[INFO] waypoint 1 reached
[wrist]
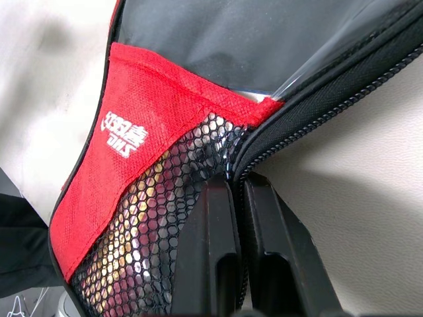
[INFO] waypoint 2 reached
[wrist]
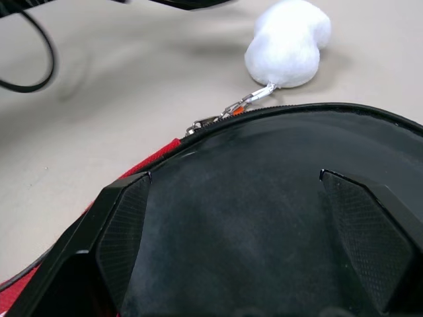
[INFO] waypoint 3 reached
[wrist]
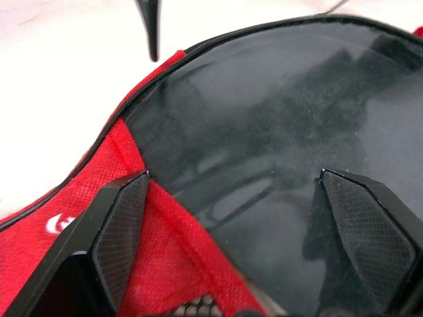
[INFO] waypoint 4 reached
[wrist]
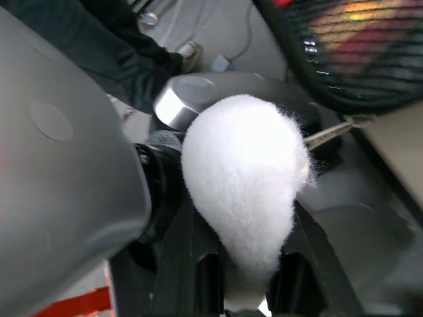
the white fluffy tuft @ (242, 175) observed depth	5.9 cm
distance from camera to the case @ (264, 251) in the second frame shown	10.4 cm
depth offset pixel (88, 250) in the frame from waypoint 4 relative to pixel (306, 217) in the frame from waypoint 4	5.2 cm
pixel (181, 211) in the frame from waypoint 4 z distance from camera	7.4 cm
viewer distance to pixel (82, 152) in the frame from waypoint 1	14.8 cm
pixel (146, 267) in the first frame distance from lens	9.7 cm
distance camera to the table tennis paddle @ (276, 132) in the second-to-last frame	11.7 cm
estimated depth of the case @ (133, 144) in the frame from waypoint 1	11.3 cm
